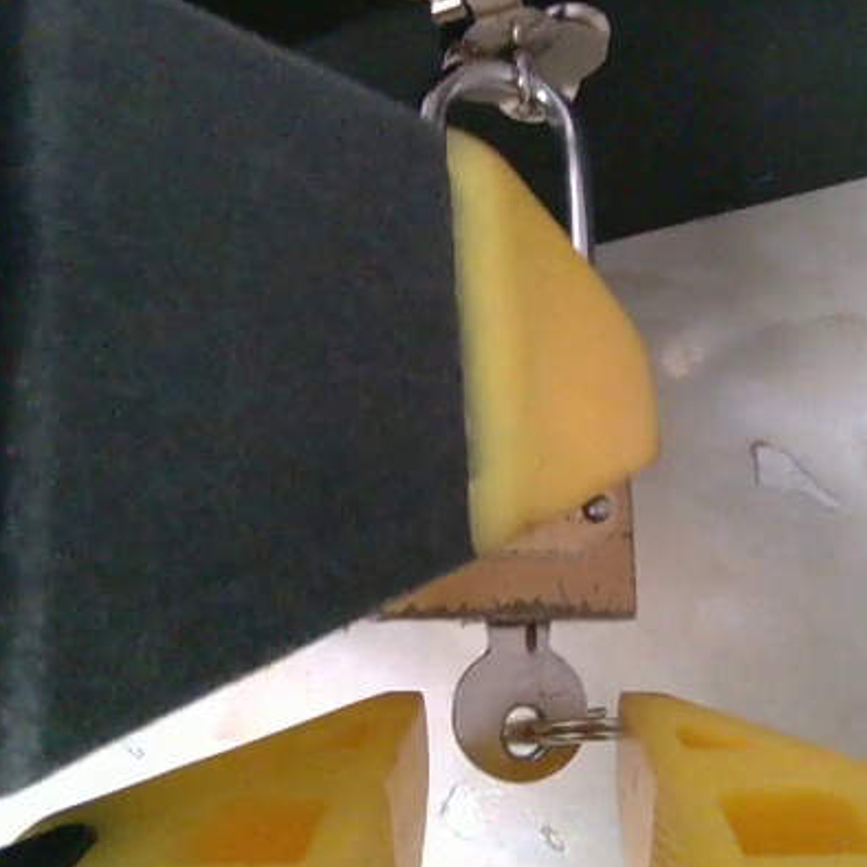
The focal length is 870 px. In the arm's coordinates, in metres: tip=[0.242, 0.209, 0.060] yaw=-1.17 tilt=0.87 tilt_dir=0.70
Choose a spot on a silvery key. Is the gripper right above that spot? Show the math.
Silvery key: pixel (513, 705)
Spot straight below the gripper: (542, 737)
Offset right in the picture ≈ -0.003 m
Offset up in the picture ≈ 0.004 m
Picture right, in the arm's axes = (cos(yaw), sin(yaw)) = (cos(-1.17), sin(-1.17)) = (0.390, -0.921)
Picture up, in the arm's axes = (-sin(yaw), cos(yaw)) = (0.921, 0.390)
Move = offset right × picture right + offset up × picture up = -0.003 × (0.390, -0.921) + 0.004 × (0.921, 0.390) = (0.003, 0.004) m
New position = tip + move = (0.242, 0.209) + (0.003, 0.004) = (0.245, 0.213) m
Length of the move = √(0.003² + 0.004²) = 0.005 m
Lined up (within 0.02 m)? 0.005 < 0.02, so yes
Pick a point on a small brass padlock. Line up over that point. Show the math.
Small brass padlock: pixel (551, 566)
Spot straight below the gripper: (542, 737)
Offset right in the picture ≈ 0.004 m
Offset up in the picture ≈ 0.019 m
Picture right, in the arm's axes = (cos(yaw), sin(yaw)) = (cos(-1.17), sin(-1.17)) = (0.390, -0.921)
Picture up, in the arm's axes = (-sin(yaw), cos(yaw)) = (0.921, 0.390)
Move = offset right × picture right + offset up × picture up = 0.004 × (0.390, -0.921) + 0.019 × (0.921, 0.390) = (0.019, 0.004) m
New position = tip + move = (0.242, 0.209) + (0.019, 0.004) = (0.261, 0.213) m
Length of the move = √(0.019² + 0.004²) = 0.019 m
Lined up to begin with (within 0.02 m)? 0.019 < 0.02, so yes
